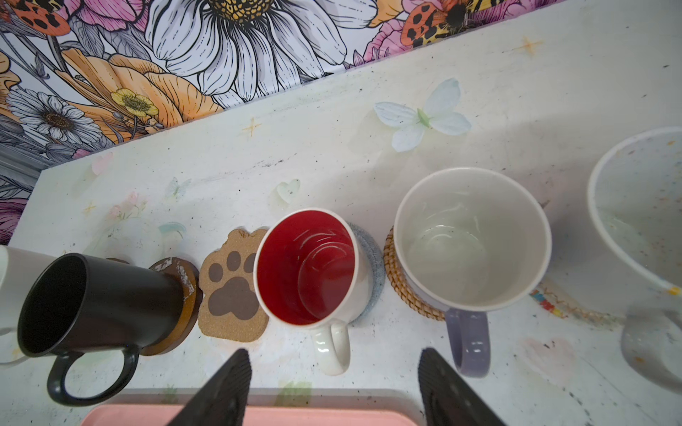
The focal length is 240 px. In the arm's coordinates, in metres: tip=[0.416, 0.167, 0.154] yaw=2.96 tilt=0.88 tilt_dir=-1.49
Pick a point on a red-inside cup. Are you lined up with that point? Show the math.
Red-inside cup: pixel (306, 265)
Going straight down, the gripper lands at: (380, 339)
Offset right in the image ≈ -0.072 m
Offset up in the image ≈ 0.065 m
Image right, in the arm's axes = (cos(yaw), sin(yaw)) = (cos(2.96), sin(2.96)) = (-0.984, 0.181)
Image up, in the arm's axes = (-sin(yaw), cos(yaw)) = (-0.181, -0.984)
Move = offset right × image right + offset up × image up = -0.072 × (-0.984, 0.181) + 0.065 × (-0.181, -0.984) = (0.059, -0.077) m
Target = tip + move = (0.416, 0.167) + (0.059, -0.077) = (0.475, 0.090) m
Length of the move = √(0.059² + (-0.077)²) = 0.097 m
Lined up (within 0.02 m)? 0.097 ≥ 0.02, so no
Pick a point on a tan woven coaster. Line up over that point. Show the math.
Tan woven coaster: pixel (399, 288)
Going straight down, the gripper lands at: (380, 339)
Offset right in the image ≈ 0.020 m
Offset up in the image ≈ 0.043 m
Image right, in the arm's axes = (cos(yaw), sin(yaw)) = (cos(2.96), sin(2.96)) = (-0.984, 0.181)
Image up, in the arm's axes = (-sin(yaw), cos(yaw)) = (-0.181, -0.984)
Move = offset right × image right + offset up × image up = 0.020 × (-0.984, 0.181) + 0.043 × (-0.181, -0.984) = (-0.027, -0.039) m
Target = tip + move = (0.416, 0.167) + (-0.027, -0.039) = (0.389, 0.128) m
Length of the move = √((-0.027)² + (-0.039)²) = 0.047 m
Lined up already (within 0.02 m)? 0.047 ≥ 0.02, so no
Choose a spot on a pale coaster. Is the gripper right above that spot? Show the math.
Pale coaster: pixel (565, 308)
Going straight down, the gripper lands at: (380, 339)
Offset right in the image ≈ 0.147 m
Offset up in the image ≈ 0.026 m
Image right, in the arm's axes = (cos(yaw), sin(yaw)) = (cos(2.96), sin(2.96)) = (-0.984, 0.181)
Image up, in the arm's axes = (-sin(yaw), cos(yaw)) = (-0.181, -0.984)
Move = offset right × image right + offset up × image up = 0.147 × (-0.984, 0.181) + 0.026 × (-0.181, -0.984) = (-0.149, 0.001) m
Target = tip + move = (0.416, 0.167) + (-0.149, 0.001) = (0.267, 0.168) m
Length of the move = √((-0.149)² + 0.001²) = 0.149 m
Lined up (within 0.02 m)? 0.149 ≥ 0.02, so no
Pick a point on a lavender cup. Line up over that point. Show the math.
Lavender cup: pixel (469, 236)
Going straight down, the gripper lands at: (380, 339)
Offset right in the image ≈ 0.086 m
Offset up in the image ≈ 0.083 m
Image right, in the arm's axes = (cos(yaw), sin(yaw)) = (cos(2.96), sin(2.96)) = (-0.984, 0.181)
Image up, in the arm's axes = (-sin(yaw), cos(yaw)) = (-0.181, -0.984)
Move = offset right × image right + offset up × image up = 0.086 × (-0.984, 0.181) + 0.083 × (-0.181, -0.984) = (-0.100, -0.066) m
Target = tip + move = (0.416, 0.167) + (-0.100, -0.066) = (0.316, 0.101) m
Length of the move = √((-0.100)² + (-0.066)²) = 0.120 m
Lined up already (within 0.02 m)? 0.120 ≥ 0.02, so no
